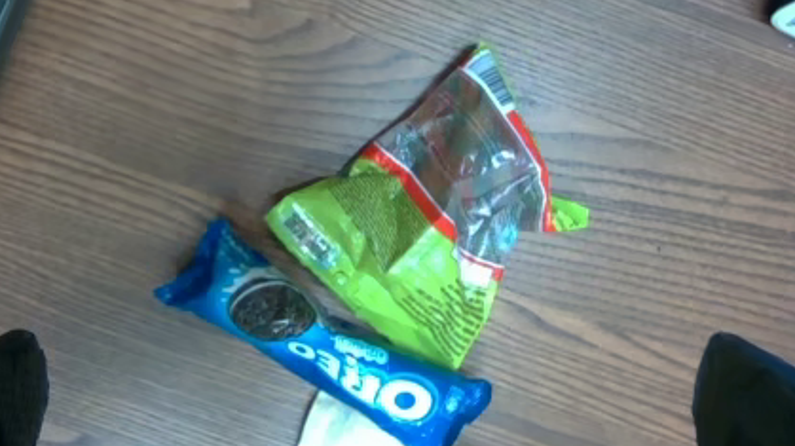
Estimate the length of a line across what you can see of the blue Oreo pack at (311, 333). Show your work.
Actual size ≈ 17.9 cm
Edge pixels: (194, 259), (460, 427)
Apparent size = √((460 - 194)² + (427 - 259)²) = 315 px
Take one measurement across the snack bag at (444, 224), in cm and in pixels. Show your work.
Actual size ≈ 13.9 cm
Edge pixels: (346, 302), (538, 151)
Apparent size = √((538 - 346)² + (302 - 151)²) = 244 px
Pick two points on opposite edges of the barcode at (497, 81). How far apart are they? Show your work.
Actual size ≈ 3.2 cm
Edge pixels: (475, 58), (513, 98)
Apparent size = √((513 - 475)² + (98 - 58)²) = 55 px
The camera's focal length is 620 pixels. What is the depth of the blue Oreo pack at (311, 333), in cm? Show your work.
Distance from the camera = focal length × actual size / apparent size = 620 × 17.9 / 315 = 35.2 cm
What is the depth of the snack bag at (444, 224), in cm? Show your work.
Distance from the camera = focal length × actual size / apparent size = 620 × 13.9 / 244 = 35.3 cm
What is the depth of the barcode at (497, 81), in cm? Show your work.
Distance from the camera = focal length × actual size / apparent size = 620 × 3.2 / 55 = 36.1 cm
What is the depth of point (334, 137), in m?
0.379
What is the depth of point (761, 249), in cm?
39.4
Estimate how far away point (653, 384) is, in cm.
39.0
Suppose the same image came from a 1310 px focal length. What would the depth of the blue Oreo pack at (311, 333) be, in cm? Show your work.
Distance from the camera = focal length × actual size / apparent size = 1310 × 17.9 / 315 = 74.4 cm
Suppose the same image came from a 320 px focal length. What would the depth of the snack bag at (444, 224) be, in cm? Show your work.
Distance from the camera = focal length × actual size / apparent size = 320 × 13.9 / 244 = 18.2 cm
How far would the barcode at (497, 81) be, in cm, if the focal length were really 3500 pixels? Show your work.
Distance from the camera = focal length × actual size / apparent size = 3500 × 3.2 / 55 = 203.6 cm
